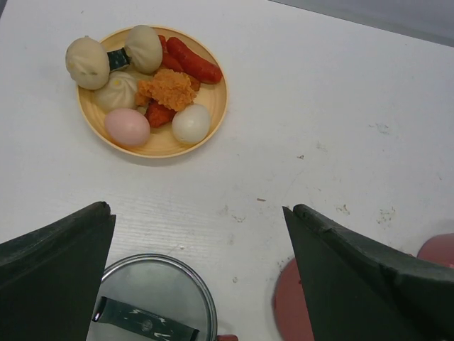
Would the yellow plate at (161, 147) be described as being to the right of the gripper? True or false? False
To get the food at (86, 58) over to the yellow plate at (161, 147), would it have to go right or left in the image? Right
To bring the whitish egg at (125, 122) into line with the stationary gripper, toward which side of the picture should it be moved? Right
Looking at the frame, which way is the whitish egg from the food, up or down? Down
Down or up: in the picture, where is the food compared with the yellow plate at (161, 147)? Up
